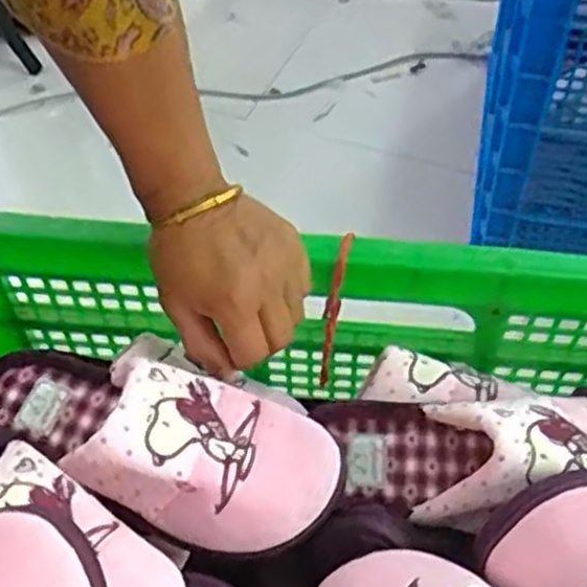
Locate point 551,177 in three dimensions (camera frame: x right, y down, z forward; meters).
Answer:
(0.346, -0.155, 1.055)

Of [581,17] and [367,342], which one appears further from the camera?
[581,17]

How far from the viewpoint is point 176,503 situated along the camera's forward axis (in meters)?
0.459

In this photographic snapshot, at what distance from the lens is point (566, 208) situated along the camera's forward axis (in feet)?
3.538

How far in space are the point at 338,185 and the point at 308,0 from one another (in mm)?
494

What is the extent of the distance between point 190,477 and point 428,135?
1.067 metres

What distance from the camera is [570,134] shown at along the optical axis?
0.989 m

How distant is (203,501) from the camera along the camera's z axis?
1.483 ft

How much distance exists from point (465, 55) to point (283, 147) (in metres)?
0.391

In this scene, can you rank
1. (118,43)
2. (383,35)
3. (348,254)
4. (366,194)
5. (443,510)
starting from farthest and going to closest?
(383,35) → (366,194) → (348,254) → (443,510) → (118,43)

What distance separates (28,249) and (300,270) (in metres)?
0.200

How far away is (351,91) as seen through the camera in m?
1.506

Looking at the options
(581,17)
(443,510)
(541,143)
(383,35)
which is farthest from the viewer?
(383,35)

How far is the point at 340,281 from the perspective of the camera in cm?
52.8

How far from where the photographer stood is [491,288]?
527mm

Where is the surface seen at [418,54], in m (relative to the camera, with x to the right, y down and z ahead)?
(0.244, -0.462, 1.565)

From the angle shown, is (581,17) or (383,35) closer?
(581,17)

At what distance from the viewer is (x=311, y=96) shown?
1.515m

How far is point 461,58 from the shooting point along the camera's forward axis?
1511 millimetres

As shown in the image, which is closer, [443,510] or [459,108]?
[443,510]

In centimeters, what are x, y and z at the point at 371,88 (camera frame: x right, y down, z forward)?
(14.7, -38.0, 149.5)

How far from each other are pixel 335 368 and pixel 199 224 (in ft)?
0.591

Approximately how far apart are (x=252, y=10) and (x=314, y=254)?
4.187 ft
